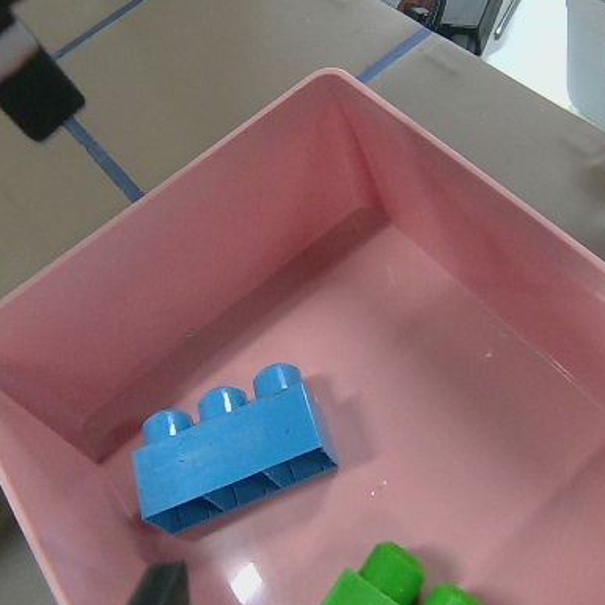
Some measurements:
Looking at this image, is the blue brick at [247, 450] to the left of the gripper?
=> Yes
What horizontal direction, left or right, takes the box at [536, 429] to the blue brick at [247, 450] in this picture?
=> Left
